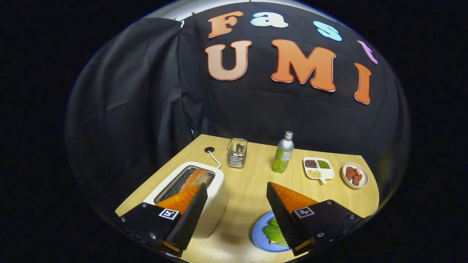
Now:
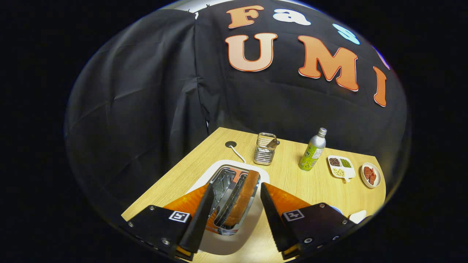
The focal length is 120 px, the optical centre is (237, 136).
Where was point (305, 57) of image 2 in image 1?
[278, 62]
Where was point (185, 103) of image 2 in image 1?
[170, 112]
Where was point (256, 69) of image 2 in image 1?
[232, 78]
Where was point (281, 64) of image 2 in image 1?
[255, 70]
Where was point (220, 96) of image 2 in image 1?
[202, 104]
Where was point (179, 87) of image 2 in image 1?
[165, 97]
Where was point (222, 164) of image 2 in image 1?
[187, 165]
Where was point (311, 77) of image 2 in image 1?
[284, 82]
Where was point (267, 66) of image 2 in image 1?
[242, 74]
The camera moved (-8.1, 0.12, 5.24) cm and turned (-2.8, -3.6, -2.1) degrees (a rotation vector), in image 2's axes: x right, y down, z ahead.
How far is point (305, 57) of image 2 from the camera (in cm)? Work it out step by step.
In image 1: (278, 62)
Lens distortion: too large to triangulate
Depth ≈ 40.4 cm
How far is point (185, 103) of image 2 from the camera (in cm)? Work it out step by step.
In image 1: (170, 112)
Lens distortion: too large to triangulate
Depth ≈ 74.7 cm
